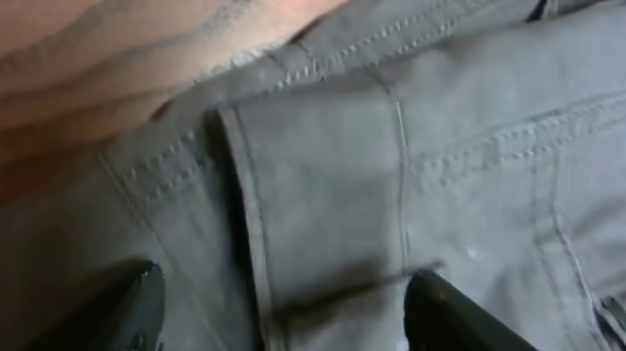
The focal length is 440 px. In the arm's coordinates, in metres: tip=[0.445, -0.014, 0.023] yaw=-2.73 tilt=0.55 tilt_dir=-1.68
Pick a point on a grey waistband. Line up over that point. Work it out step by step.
Grey waistband: at (398, 157)
Going straight down, the gripper lands at: (270, 270)
Offset right in the picture ≈ 0.032 m
Offset up in the picture ≈ 0.028 m
Picture right, in the arm's axes = (cos(yaw), sin(yaw)) = (cos(-2.73), sin(-2.73)) = (-0.916, -0.400)
Picture up, in the arm's axes = (-sin(yaw), cos(yaw)) = (0.400, -0.916)
Move = offset right × picture right + offset up × picture up = 0.032 × (-0.916, -0.400) + 0.028 × (0.400, -0.916) = (-0.018, -0.038) m
New position = tip + move = (0.445, -0.014) + (-0.018, -0.038) = (0.427, -0.052) m
Distance to move = √((-0.018)² + (-0.038)²) = 0.042 m
Lined up already (within 0.02 m)? 0.042 ≥ 0.02, so no
